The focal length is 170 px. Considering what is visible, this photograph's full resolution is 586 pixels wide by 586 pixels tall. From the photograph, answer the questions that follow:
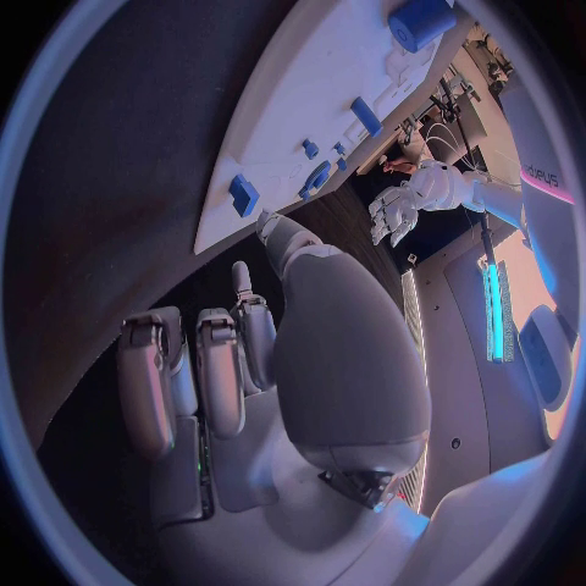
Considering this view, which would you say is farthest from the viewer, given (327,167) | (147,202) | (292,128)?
(327,167)

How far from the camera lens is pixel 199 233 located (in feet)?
0.508

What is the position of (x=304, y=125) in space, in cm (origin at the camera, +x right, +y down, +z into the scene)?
(1.4, -11.6, 11.5)

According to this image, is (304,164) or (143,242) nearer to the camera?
(143,242)

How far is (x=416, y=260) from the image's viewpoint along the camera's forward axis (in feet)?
8.925

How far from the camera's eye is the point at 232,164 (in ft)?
0.373

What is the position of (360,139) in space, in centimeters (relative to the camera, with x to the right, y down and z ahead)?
(15.3, -25.8, 27.2)

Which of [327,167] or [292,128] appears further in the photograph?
[327,167]

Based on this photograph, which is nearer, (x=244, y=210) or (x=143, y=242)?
(x=143, y=242)

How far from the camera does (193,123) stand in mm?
66

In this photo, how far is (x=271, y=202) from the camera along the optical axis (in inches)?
9.66

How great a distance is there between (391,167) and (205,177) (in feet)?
7.913

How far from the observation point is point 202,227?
150mm

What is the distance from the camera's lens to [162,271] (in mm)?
154

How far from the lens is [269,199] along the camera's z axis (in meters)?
0.231

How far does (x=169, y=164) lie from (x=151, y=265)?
9.1 centimetres

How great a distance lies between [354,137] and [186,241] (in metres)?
0.296

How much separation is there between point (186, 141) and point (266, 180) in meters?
0.116

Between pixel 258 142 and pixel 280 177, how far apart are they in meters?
0.106

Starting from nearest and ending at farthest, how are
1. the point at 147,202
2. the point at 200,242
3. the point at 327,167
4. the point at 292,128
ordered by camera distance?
the point at 147,202 < the point at 292,128 < the point at 200,242 < the point at 327,167

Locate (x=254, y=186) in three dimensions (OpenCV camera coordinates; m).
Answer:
(-0.037, -0.095, 0.167)

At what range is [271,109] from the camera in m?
0.077

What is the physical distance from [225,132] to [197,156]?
0.079 ft
